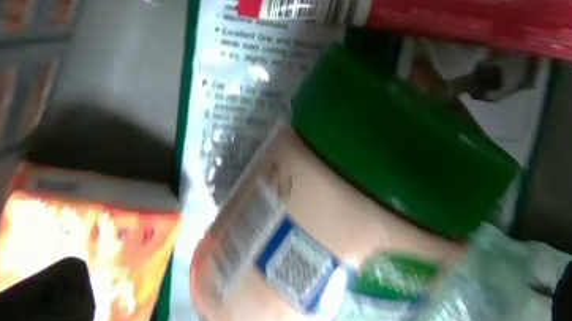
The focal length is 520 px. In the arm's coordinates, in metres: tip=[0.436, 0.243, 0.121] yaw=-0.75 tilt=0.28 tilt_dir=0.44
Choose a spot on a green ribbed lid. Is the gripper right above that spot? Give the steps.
Green ribbed lid: at (402, 146)
Where the gripper would land: (302, 219)
Gap right in the image ≈ 0.023 m
Gap up in the image ≈ 0.019 m
Image right, in the arm's axes = (cos(yaw), sin(yaw)) = (cos(-0.75), sin(-0.75)) = (0.732, -0.682)
Image up, in the arm's axes = (-sin(yaw), cos(yaw)) = (0.682, 0.732)
Move = gap right · image right + gap up · image up = 0.023 · (0.732, -0.682) + 0.019 · (0.682, 0.732) = (0.030, -0.002) m
Target = tip + move = (0.436, 0.243) + (0.030, -0.002) = (0.466, 0.241) m
Distance to move = √(0.030² + (-0.002)²) = 0.030 m
Lined up (within 0.02 m)? 0.030 ≥ 0.02, so no
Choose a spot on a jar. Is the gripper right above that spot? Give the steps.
Jar: at (373, 182)
Where the gripper would land: (302, 219)
Gap right in the image ≈ 0.017 m
Gap up in the image ≈ 0.010 m
Image right, in the arm's axes = (cos(yaw), sin(yaw)) = (cos(-0.75), sin(-0.75)) = (0.732, -0.682)
Image up, in the arm's axes = (-sin(yaw), cos(yaw)) = (0.682, 0.732)
Move = gap right · image right + gap up · image up = 0.017 · (0.732, -0.682) + 0.010 · (0.682, 0.732) = (0.019, -0.004) m
Target = tip + move = (0.436, 0.243) + (0.019, -0.004) = (0.455, 0.239) m
Distance to move = √(0.019² + (-0.004)²) = 0.019 m
Lined up (within 0.02 m)? 0.019 < 0.02, so yes
